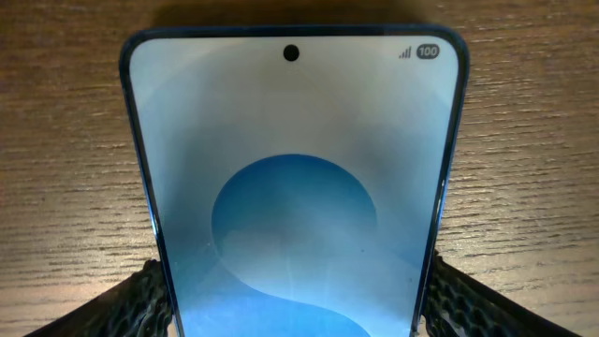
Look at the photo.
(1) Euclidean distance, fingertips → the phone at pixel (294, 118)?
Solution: 5.3 cm.
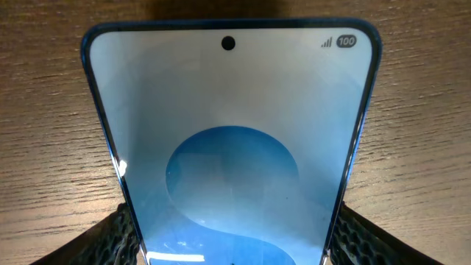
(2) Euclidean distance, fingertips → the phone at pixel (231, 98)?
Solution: 5.2 cm.
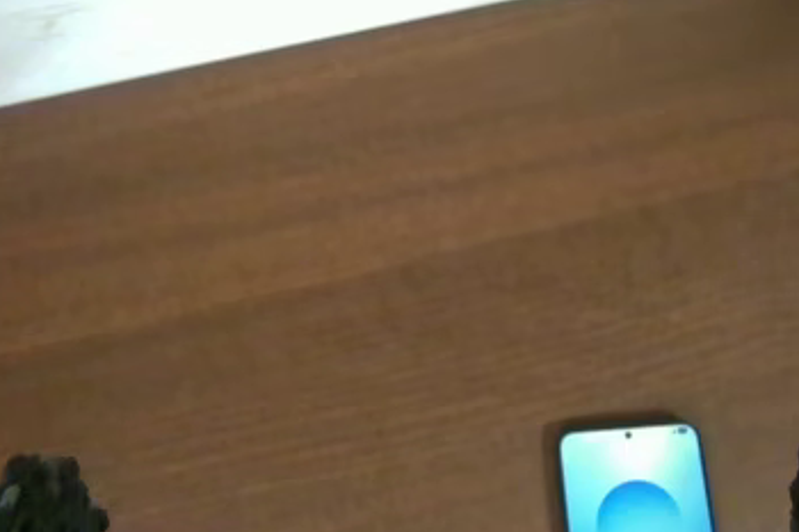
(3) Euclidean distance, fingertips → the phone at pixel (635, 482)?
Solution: 31.5 cm.
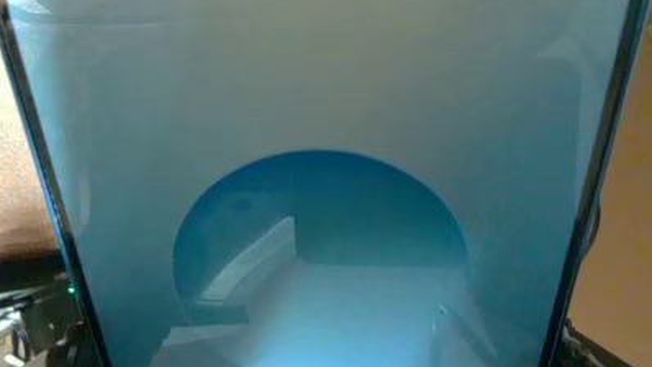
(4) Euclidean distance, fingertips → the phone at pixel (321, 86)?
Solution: 5.2 cm.
